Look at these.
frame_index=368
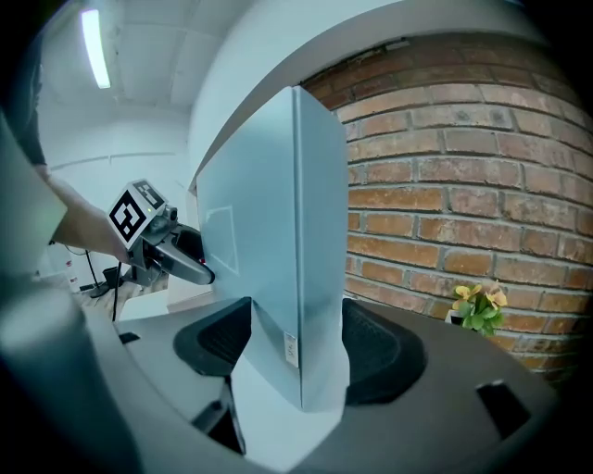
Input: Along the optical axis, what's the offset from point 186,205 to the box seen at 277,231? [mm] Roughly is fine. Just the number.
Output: -2022
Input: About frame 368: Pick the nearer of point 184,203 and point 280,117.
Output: point 280,117
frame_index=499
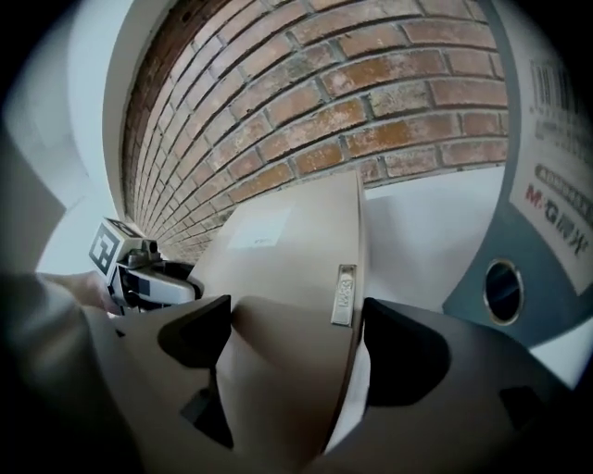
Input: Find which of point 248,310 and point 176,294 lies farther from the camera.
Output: point 176,294
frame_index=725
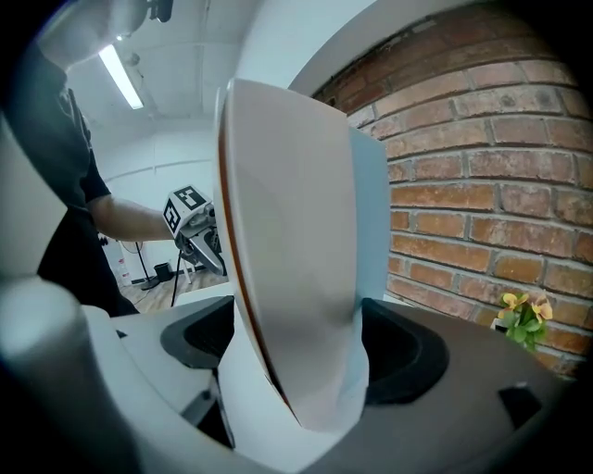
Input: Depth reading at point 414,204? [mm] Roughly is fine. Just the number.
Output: 258
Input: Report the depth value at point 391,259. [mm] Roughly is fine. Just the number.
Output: 331
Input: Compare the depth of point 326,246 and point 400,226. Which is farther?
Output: point 400,226
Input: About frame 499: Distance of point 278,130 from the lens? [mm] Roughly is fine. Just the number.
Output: 255
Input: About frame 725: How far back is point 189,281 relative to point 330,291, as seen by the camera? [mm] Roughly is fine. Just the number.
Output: 1873
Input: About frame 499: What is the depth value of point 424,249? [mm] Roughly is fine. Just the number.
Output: 137
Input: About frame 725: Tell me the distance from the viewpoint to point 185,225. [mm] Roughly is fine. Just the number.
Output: 222
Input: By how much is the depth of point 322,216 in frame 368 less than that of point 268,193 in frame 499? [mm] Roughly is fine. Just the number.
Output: 304
